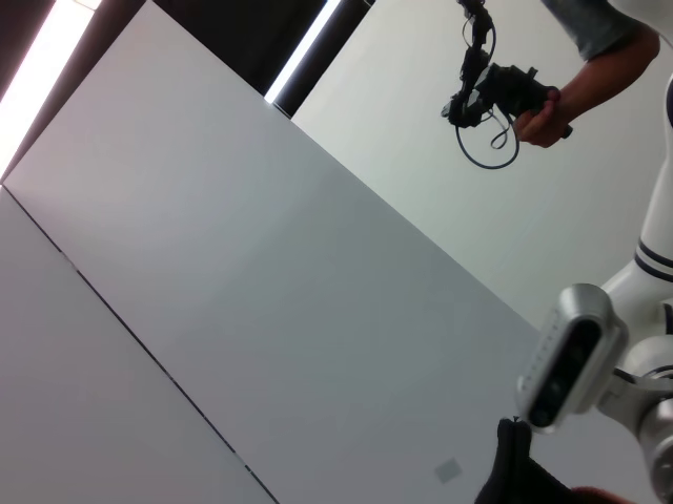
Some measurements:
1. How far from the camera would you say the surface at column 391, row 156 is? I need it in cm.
~290.5cm.
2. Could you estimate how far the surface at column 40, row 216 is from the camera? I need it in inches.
~42.0in.
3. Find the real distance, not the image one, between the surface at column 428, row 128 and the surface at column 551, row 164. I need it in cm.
~56.0cm.
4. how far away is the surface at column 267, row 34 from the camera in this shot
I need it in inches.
~157.8in.
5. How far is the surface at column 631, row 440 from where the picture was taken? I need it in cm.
~73.8cm.
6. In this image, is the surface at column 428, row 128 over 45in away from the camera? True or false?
True.
